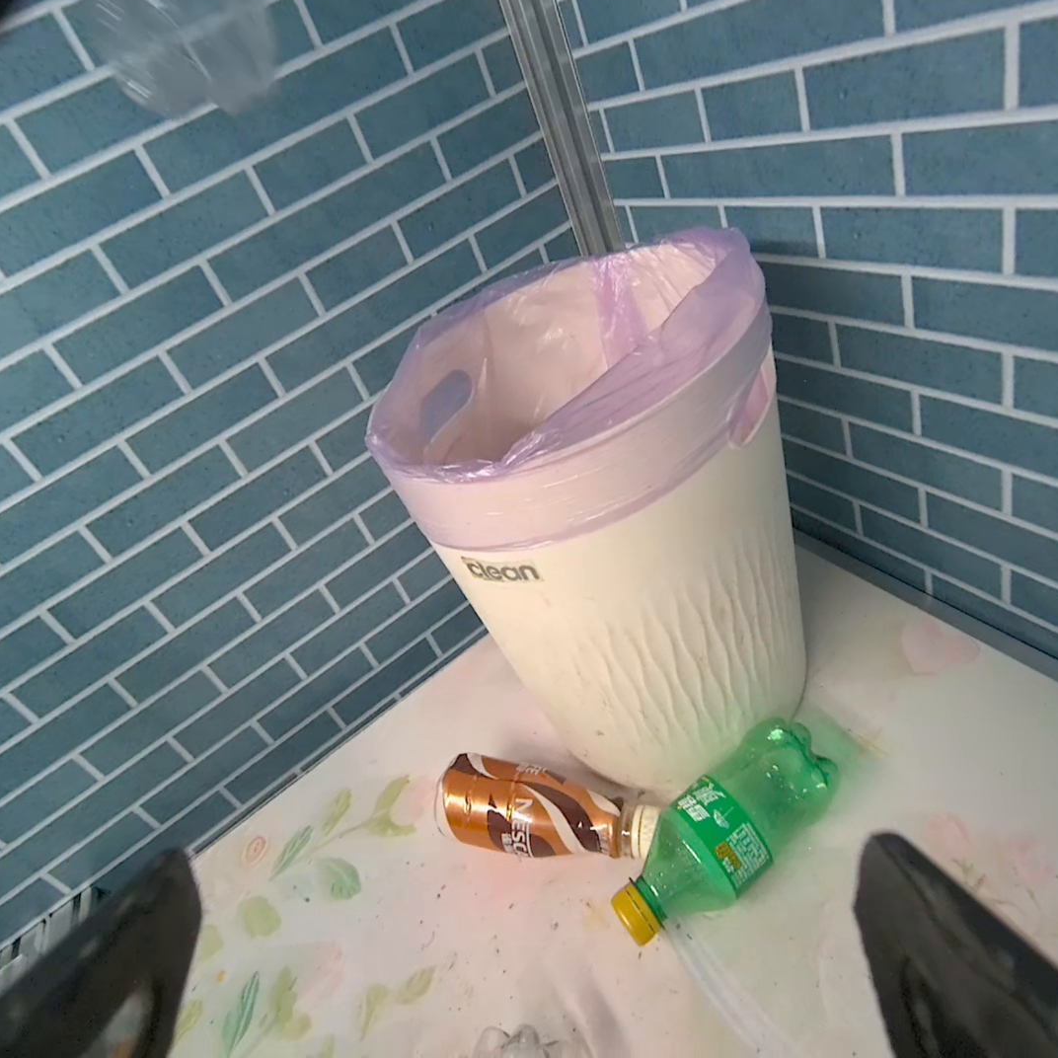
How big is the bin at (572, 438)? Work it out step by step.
True span ≈ 37.8 cm
Edges: (513, 276), (793, 710)
Apparent span = sqrt((793 - 513)^2 + (710 - 276)^2) = 516 px
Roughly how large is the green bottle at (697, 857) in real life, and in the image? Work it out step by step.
True span ≈ 15.7 cm
Edges: (627, 928), (810, 745)
Apparent span = sqrt((810 - 627)^2 + (928 - 745)^2) = 259 px
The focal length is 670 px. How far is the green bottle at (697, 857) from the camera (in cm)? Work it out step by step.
Depth = focal length * true span / apparent span = 670 * 15.7 / 259 = 40.6 cm
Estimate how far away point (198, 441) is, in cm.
57.4
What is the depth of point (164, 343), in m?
0.539
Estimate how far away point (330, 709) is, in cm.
72.0
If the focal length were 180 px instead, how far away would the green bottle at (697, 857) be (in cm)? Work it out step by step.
Depth = focal length * true span / apparent span = 180 * 15.7 / 259 = 10.9 cm
